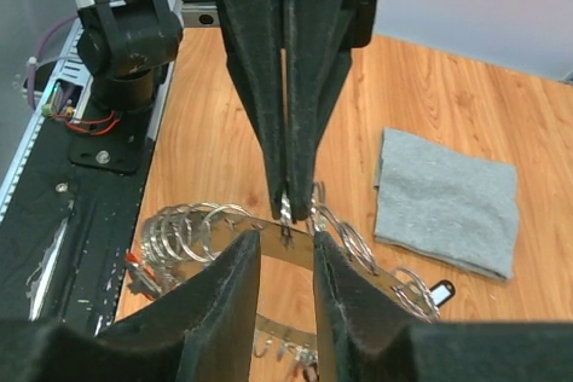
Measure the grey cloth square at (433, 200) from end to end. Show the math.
True size ~ 18.8 cm
Edges: (376, 182), (517, 226)
Size in the image = sqrt((517 - 376)**2 + (226 - 182)**2) = 148 px
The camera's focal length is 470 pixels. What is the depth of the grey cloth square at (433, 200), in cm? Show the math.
Depth = focal length * true size / size in the image = 470 * 18.8 / 148 = 59.7 cm
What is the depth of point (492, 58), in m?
0.87
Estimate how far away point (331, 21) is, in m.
0.14
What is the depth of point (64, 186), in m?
0.47
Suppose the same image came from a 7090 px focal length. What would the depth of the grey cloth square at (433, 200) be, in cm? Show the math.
Depth = focal length * true size / size in the image = 7090 * 18.8 / 148 = 900.6 cm
